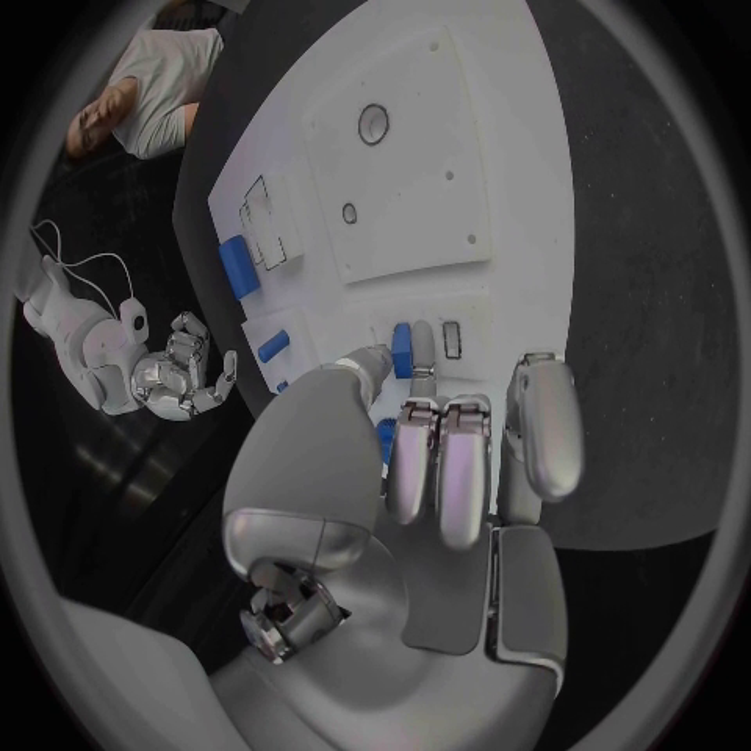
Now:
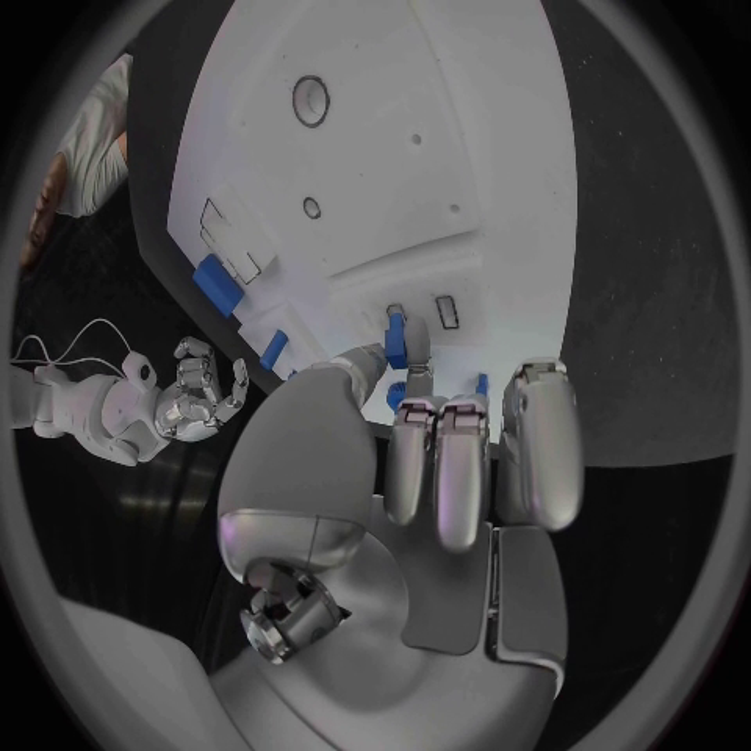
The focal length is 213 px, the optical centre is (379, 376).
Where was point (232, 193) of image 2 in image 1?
[281, 182]
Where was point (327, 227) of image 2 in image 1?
[359, 234]
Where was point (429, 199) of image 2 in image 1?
[451, 227]
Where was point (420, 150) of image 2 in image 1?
[450, 185]
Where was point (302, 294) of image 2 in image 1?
[316, 300]
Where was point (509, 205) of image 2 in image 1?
[516, 247]
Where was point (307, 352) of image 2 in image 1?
[305, 362]
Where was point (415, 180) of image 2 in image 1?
[443, 209]
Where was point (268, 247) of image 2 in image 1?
[298, 244]
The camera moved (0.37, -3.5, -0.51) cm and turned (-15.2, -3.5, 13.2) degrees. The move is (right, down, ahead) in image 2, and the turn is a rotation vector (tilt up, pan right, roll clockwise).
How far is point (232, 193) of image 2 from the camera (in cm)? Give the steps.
Same point in image 1: (281, 182)
Lens distortion: too large to triangulate
Estimated depth ≈ 12.2 cm
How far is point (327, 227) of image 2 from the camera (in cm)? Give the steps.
Same point in image 1: (359, 234)
Lens distortion: too large to triangulate
Estimated depth ≈ 12.1 cm
